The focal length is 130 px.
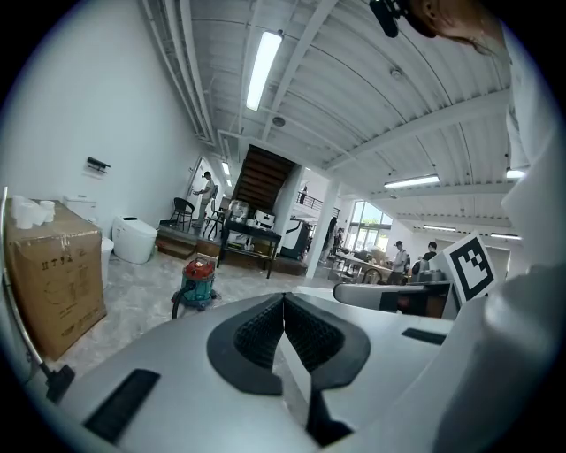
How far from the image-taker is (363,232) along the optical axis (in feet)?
15.993

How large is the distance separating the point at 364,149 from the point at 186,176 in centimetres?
410.1

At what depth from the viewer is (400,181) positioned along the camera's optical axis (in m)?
2.064

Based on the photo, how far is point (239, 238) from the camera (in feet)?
10.706

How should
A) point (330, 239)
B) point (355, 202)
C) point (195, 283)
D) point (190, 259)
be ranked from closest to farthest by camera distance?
point (195, 283) → point (190, 259) → point (330, 239) → point (355, 202)

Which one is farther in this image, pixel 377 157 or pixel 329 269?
pixel 329 269

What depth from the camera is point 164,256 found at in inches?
68.80

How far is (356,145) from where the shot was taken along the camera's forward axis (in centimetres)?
212.2

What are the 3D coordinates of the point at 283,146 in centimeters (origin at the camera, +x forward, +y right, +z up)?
(272.4, 3.0, 182.3)

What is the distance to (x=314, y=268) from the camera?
322.3 centimetres

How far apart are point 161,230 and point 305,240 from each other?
3385mm

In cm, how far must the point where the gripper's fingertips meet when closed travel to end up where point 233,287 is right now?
188.6

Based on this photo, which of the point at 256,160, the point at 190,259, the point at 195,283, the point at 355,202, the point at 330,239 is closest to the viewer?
the point at 195,283

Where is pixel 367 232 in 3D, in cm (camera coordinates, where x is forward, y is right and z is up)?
(481.0, 340.4, -18.3)

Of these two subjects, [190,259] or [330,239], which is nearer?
[190,259]

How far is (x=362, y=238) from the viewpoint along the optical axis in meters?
4.885

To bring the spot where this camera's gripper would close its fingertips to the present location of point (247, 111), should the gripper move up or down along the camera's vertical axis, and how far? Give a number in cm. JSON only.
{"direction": "up", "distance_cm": 225.0}

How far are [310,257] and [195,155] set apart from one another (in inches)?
161.57

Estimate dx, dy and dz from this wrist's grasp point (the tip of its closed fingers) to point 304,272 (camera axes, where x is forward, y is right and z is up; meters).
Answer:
(3.079, 0.549, -1.047)

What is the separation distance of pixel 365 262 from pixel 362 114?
3715mm

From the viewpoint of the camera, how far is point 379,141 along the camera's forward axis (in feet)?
5.433

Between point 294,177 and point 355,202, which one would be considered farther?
point 355,202

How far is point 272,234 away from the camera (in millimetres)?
2353

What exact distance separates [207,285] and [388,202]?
16.678 ft

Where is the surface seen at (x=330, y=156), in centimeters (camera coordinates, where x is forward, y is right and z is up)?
(275.4, 110.4, 164.2)

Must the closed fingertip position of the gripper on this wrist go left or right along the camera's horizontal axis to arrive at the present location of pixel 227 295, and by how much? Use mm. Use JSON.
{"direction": "left", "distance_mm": 672}

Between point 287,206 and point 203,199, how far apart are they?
2501 mm
